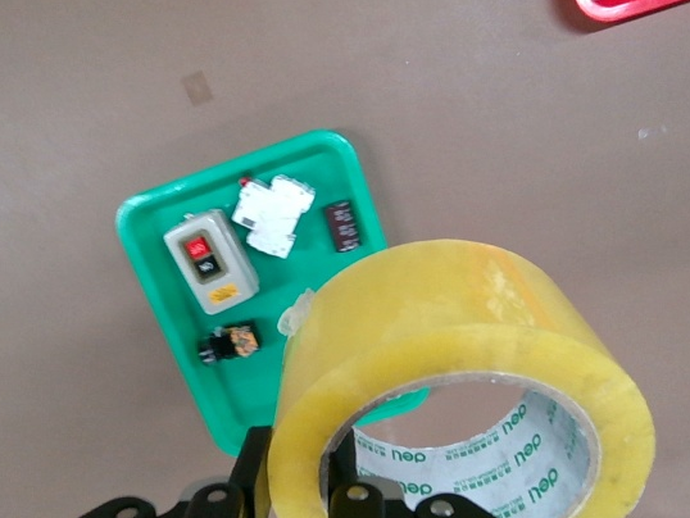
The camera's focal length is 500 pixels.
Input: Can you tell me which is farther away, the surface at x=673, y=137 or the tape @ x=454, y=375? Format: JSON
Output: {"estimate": "surface at x=673, y=137"}
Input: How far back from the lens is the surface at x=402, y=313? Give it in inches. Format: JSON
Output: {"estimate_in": 5.0}
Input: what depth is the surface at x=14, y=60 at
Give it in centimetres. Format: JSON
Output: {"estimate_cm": 49.6}
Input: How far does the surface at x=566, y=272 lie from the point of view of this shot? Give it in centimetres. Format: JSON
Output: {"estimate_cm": 56.4}
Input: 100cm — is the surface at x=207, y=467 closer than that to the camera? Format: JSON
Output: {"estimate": true}
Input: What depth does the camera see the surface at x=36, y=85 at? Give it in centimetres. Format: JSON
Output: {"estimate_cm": 50.2}
